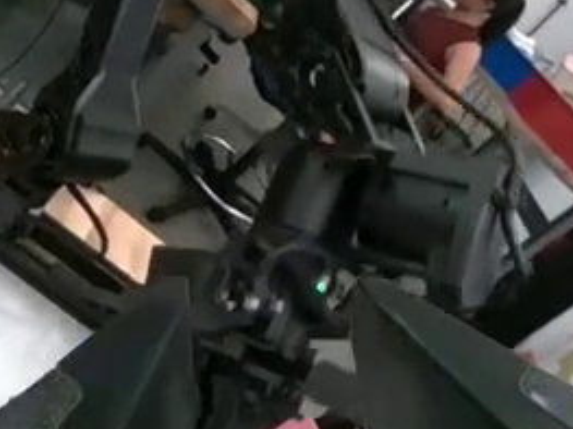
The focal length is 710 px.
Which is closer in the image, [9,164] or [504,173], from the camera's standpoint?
[504,173]

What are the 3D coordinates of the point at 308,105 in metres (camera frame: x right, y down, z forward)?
(0.012, -0.064, 0.418)

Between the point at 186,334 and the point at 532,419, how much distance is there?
0.043m

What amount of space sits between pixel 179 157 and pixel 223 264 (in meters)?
2.470

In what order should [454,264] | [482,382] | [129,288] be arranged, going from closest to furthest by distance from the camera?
[482,382] < [454,264] < [129,288]

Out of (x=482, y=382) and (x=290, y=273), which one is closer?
(x=482, y=382)

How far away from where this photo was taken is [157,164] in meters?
2.707

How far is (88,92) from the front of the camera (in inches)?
20.15

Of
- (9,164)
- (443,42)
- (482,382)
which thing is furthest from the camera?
(443,42)

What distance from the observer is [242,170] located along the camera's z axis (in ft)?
9.422

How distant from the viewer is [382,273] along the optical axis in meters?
0.401

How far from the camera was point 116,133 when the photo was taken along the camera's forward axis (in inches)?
21.13

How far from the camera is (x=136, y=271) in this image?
67.8 centimetres

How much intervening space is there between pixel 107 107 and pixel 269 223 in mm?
195

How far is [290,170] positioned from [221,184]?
7.834 ft

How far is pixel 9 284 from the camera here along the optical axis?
0.561 meters

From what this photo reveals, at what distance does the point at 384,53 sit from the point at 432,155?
75mm

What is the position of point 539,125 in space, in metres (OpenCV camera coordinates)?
(1.267, -0.457, 3.723)

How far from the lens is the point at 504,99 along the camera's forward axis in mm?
3778

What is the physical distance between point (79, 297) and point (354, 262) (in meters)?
0.284

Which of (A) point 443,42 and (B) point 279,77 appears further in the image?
(A) point 443,42

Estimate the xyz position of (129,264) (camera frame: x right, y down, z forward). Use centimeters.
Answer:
(-15.3, 4.8, 67.5)

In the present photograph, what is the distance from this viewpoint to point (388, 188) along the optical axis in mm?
397
